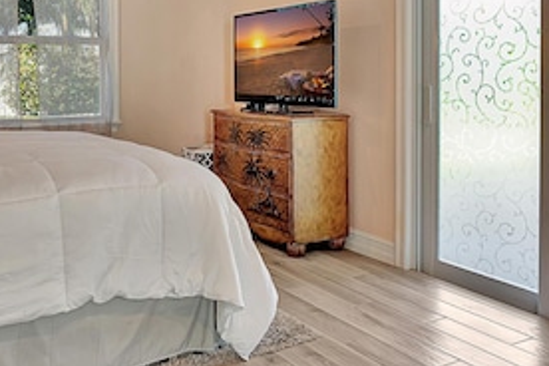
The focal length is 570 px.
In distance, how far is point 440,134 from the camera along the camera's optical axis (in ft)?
11.8

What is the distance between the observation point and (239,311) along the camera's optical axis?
2.33 metres

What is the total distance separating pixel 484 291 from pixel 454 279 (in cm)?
19

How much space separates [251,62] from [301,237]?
4.36 ft

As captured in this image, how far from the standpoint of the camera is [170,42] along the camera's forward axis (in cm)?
458

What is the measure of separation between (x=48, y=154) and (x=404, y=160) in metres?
2.18

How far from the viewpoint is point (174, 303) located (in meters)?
2.28

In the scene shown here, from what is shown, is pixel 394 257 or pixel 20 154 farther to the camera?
pixel 394 257

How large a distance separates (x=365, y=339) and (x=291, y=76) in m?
1.87

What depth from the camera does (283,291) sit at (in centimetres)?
326

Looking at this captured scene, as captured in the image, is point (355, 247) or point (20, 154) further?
point (355, 247)

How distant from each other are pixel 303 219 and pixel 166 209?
1842 millimetres

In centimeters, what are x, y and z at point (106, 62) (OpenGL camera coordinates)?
(-133, 94, -428)

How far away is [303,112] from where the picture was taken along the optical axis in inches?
167

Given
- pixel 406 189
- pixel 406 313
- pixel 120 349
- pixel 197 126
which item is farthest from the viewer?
pixel 197 126

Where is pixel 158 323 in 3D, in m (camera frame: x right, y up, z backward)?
(-0.46, -0.53, -2.26)

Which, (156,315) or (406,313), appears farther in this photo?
(406,313)

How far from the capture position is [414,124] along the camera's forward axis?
144 inches

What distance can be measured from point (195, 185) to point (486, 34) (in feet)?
6.44

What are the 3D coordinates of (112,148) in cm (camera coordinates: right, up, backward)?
(-77, 16, -262)

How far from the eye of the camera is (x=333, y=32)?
3.69 m

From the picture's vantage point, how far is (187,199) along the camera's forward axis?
2156mm

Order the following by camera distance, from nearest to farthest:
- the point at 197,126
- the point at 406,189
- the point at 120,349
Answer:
the point at 120,349
the point at 406,189
the point at 197,126
